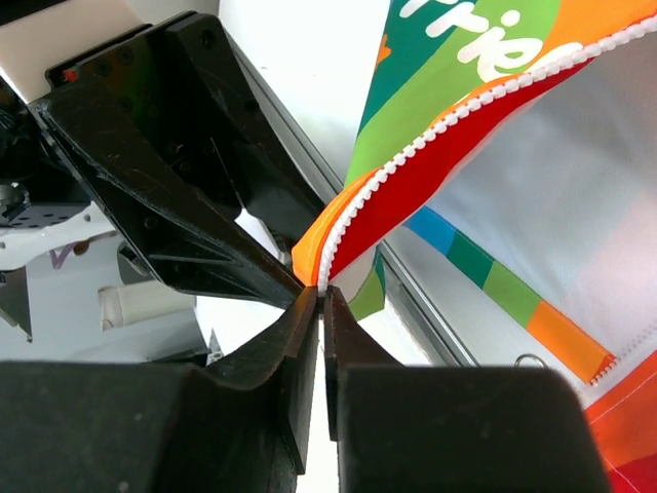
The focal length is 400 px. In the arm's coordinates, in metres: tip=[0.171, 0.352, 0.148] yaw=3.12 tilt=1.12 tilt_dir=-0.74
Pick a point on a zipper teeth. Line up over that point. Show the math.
Zipper teeth: at (345, 216)
Spot straight below the gripper: (528, 249)
Gap right in the picture ≈ 0.010 m (measured parallel to the ground, though from here the point appears left of the landing spot)
Gap up in the picture ≈ 0.031 m
Picture right, in the arm's axes = (cos(yaw), sin(yaw)) = (cos(3.12), sin(3.12)) = (-1.000, 0.022)
Picture up, in the arm's axes = (-sin(yaw), cos(yaw)) = (-0.022, -1.000)
Move = gap right × picture right + gap up × picture up = 0.010 × (-1.000, 0.022) + 0.031 × (-0.022, -1.000) = (-0.011, -0.031) m
New position = tip + move = (0.171, 0.352) + (-0.011, -0.031) = (0.160, 0.321) m
Distance to move = √((-0.011)² + (-0.031)²) = 0.033 m
Lined up already (within 0.02 m)? 0.033 ≥ 0.02, so no
